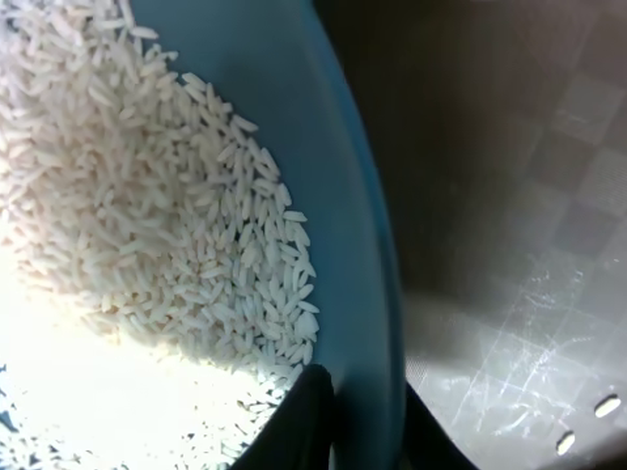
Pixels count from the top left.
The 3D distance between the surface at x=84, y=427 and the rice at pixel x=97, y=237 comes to 2.4 inches.
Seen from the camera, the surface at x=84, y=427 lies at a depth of 5.1 inches.
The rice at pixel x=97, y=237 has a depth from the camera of 4.2 inches.
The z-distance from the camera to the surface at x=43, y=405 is 5.1 inches.
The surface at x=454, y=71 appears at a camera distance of 3.5 inches.
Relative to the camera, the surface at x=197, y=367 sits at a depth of 4.4 inches.
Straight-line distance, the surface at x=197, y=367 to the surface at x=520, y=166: 3.7 inches.
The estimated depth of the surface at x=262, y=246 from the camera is 3.9 inches.
